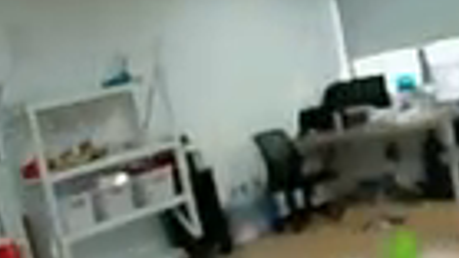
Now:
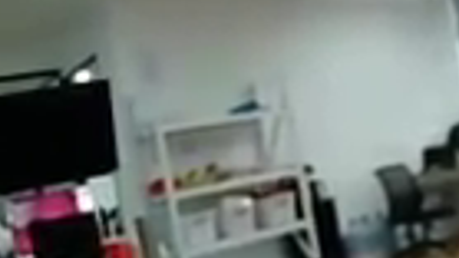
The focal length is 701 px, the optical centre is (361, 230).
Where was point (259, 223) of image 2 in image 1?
[137, 200]
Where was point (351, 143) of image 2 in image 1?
[226, 111]
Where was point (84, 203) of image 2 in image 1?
out of view
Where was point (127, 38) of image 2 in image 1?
out of view
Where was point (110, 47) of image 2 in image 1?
out of view
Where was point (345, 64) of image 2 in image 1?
[219, 29]
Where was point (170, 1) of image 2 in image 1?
out of view
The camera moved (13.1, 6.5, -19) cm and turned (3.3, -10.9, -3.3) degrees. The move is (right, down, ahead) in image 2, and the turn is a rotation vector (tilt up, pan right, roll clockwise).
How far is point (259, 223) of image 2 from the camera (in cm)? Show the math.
Same point in image 1: (137, 200)
Lens distortion: too large to triangulate
Estimated depth ≈ 530.7 cm
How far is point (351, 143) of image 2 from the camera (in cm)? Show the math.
Same point in image 1: (226, 111)
Lens distortion: small
Corrected for the turn = (226, 111) rotated by (-3.3, 10.9, 3.3) degrees = (367, 150)
Parallax in x = 367 - 351 = 16 px
Pixels from centre = 367 - 361 = 6 px
Depth = (focal length × move right - pixels from centre × move ahead) / parallax = (701 × 13.1 - 6 × (-19)) / 16 = (9183.1 - (-114)) / 16 = 9297.1 / 16 = 581.1 cm
